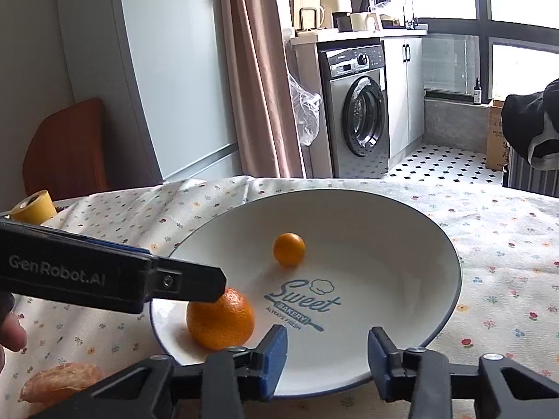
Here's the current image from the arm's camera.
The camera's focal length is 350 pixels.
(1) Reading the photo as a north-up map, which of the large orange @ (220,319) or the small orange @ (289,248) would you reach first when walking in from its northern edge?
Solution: The small orange
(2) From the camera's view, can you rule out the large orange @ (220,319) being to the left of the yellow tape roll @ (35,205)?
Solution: Yes
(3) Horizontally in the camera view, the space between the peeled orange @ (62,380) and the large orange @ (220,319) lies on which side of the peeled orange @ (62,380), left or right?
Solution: Right
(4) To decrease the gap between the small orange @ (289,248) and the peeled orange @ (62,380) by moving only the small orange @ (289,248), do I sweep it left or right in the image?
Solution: Left
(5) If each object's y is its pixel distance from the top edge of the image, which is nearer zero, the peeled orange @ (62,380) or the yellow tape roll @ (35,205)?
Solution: The yellow tape roll
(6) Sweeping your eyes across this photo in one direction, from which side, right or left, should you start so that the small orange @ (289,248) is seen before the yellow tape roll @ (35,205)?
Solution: Right
